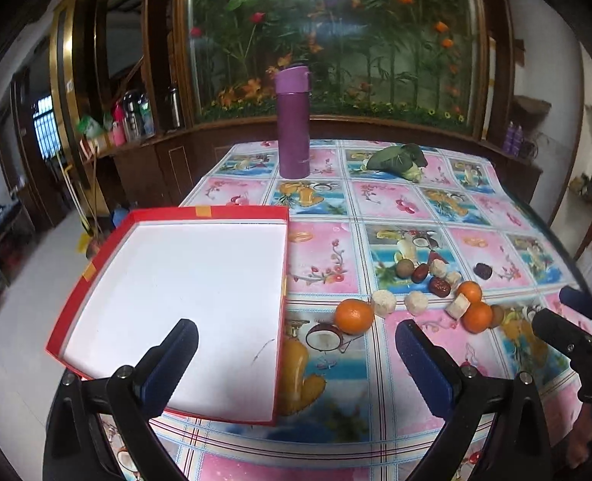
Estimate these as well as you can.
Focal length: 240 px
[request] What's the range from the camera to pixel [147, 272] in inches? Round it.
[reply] Around 10 inches.
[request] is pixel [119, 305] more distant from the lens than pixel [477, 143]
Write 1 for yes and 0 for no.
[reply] 0
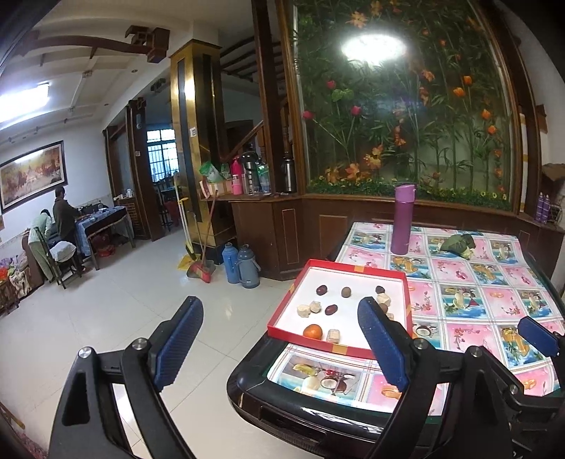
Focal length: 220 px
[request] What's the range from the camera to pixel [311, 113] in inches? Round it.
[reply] Around 57 inches.
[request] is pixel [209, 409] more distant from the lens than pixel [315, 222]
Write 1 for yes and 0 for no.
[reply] 0
